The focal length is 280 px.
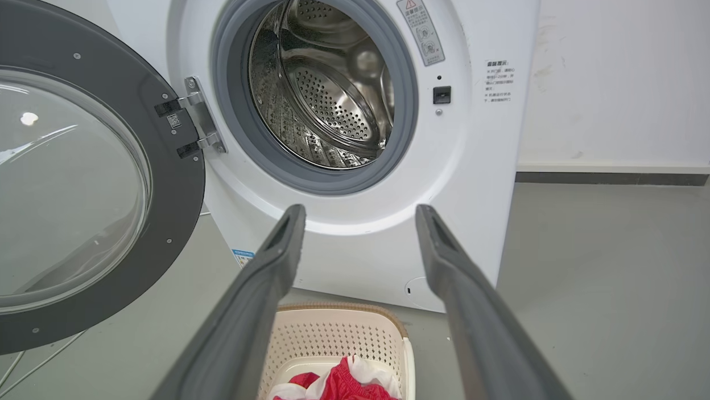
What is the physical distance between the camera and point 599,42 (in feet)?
2.330

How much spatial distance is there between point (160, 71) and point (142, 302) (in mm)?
694

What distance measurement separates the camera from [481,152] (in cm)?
37.5

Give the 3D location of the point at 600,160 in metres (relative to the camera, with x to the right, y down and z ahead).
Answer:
(0.766, -0.122, 0.866)

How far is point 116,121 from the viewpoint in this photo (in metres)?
0.392

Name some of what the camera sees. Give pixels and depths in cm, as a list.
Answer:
- door (78, 189): 37.8 cm

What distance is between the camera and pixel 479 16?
293 mm

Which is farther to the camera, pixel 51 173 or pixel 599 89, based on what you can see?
pixel 599 89

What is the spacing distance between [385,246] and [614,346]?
0.473m

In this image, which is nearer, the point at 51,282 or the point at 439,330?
the point at 51,282

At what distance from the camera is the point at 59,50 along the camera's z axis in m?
0.333

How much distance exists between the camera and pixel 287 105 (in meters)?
0.819

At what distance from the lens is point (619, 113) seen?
78.3 cm

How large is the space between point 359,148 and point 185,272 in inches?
26.72

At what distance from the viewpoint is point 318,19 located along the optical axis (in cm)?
69.9

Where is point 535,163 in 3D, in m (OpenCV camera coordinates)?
(0.599, -0.122, 0.936)

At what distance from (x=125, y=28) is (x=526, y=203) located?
1.057 m

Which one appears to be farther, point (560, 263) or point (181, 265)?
point (181, 265)
